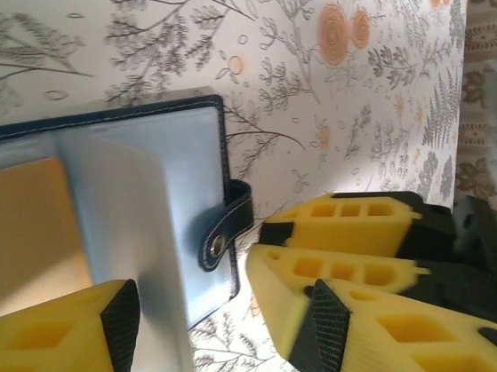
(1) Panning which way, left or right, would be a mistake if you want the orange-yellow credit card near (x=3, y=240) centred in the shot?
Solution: Right.
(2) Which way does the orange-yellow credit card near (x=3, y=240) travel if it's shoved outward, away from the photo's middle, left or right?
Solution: Left.
